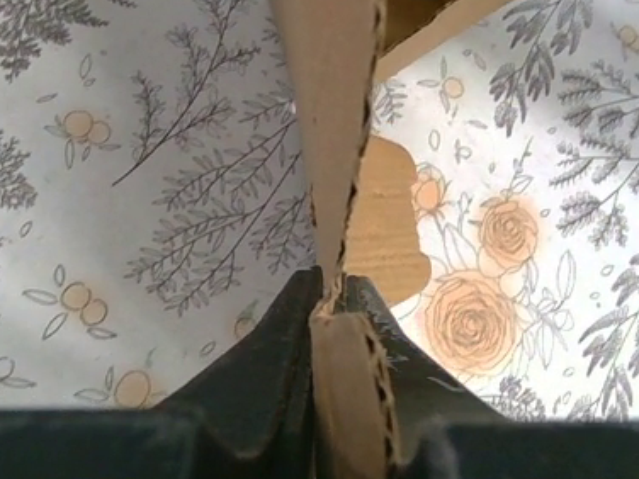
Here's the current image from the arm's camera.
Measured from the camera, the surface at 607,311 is 30 centimeters away.
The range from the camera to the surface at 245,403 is 8 centimeters.
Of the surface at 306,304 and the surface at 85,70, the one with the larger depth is the surface at 85,70.
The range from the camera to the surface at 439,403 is 8 centimeters.
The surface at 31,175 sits 25 centimeters from the camera.
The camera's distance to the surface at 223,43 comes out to 28 centimeters.
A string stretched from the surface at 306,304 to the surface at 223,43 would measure 19 centimeters.
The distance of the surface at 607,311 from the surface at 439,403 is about 25 centimeters.
